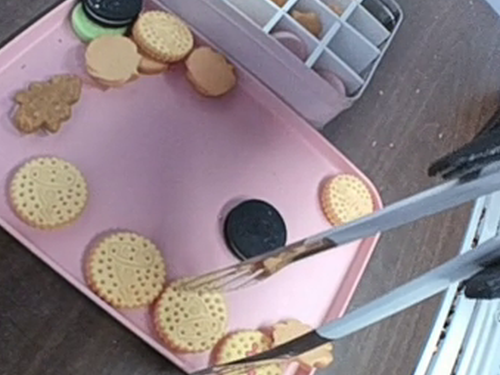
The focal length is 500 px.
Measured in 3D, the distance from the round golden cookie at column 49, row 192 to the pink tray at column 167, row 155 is nine centimetres.
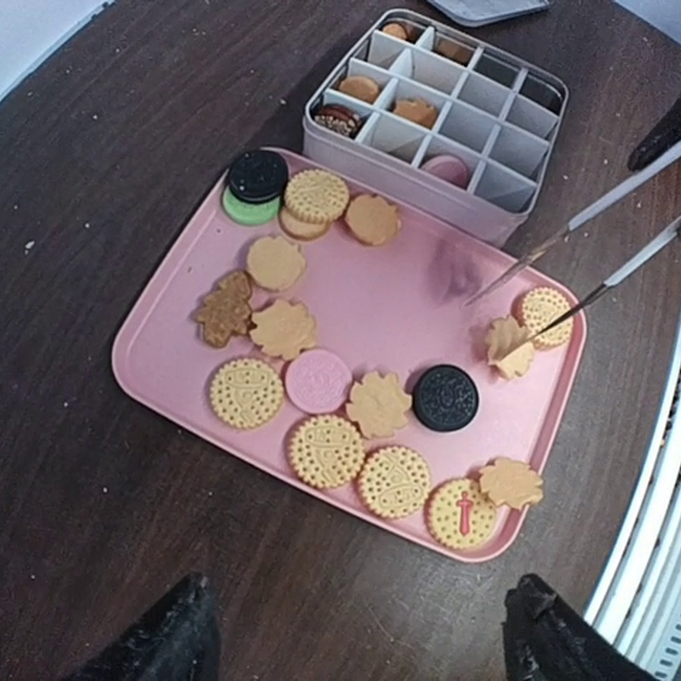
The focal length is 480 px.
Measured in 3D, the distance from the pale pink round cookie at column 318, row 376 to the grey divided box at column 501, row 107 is twenty-eight centimetres.
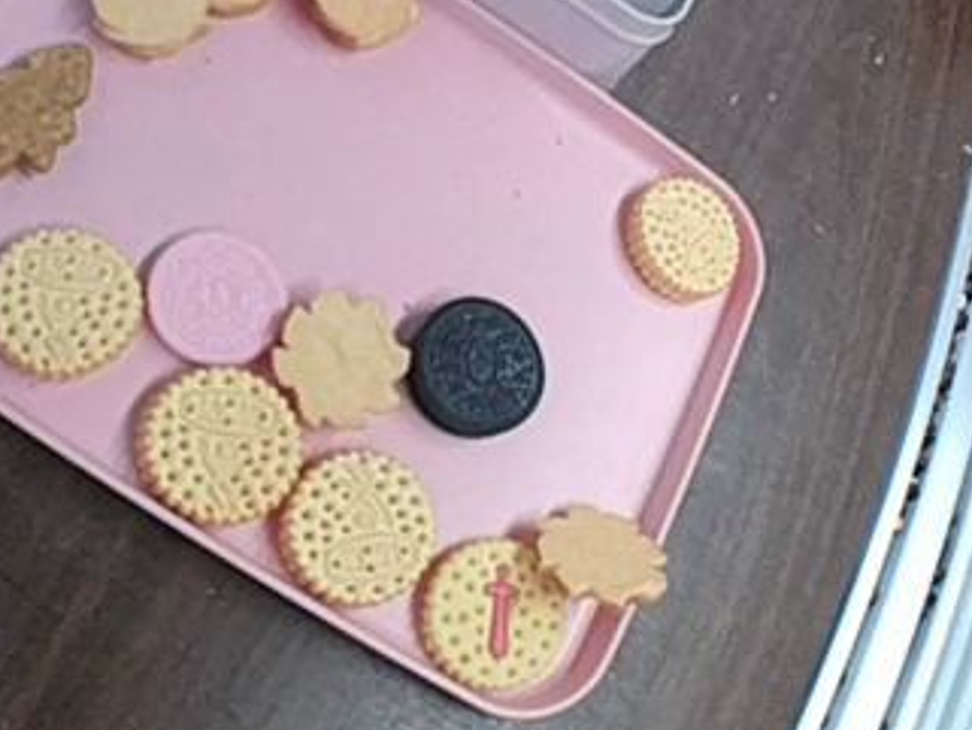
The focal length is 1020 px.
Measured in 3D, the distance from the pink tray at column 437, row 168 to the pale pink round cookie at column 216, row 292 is nine centimetres.
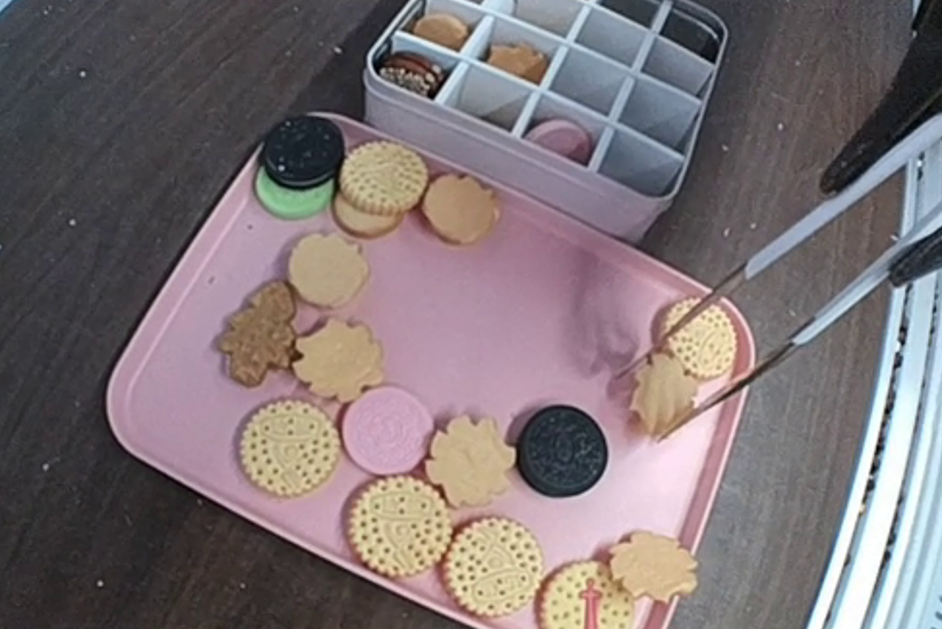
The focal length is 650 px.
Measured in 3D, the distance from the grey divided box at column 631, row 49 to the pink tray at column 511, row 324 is twenty centimetres.
